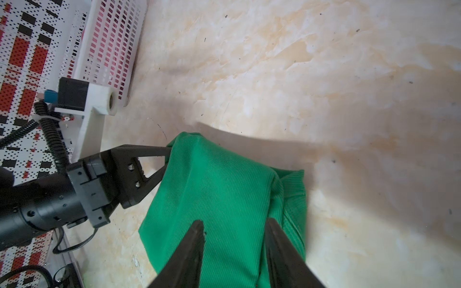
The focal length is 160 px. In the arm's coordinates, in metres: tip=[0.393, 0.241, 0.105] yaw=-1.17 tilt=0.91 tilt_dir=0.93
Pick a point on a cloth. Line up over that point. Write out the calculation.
Cloth: at (212, 194)
Spot straight below the gripper: (278, 214)
Error right in the picture ≈ -0.054 m
Error up in the picture ≈ 0.019 m
Picture right, in the arm's axes = (cos(yaw), sin(yaw)) = (cos(-1.17), sin(-1.17)) = (0.390, -0.921)
Picture up, in the arm's axes = (-sin(yaw), cos(yaw)) = (0.921, 0.390)
Move = error right · picture right + error up · picture up = -0.054 · (0.390, -0.921) + 0.019 · (0.921, 0.390) = (-0.004, 0.057) m
Target = tip + move = (0.393, 0.241) + (-0.004, 0.057) = (0.389, 0.298) m
Length of the move = √((-0.004)² + 0.057²) = 0.057 m
Lined up already (within 0.02 m)? 0.057 ≥ 0.02, so no
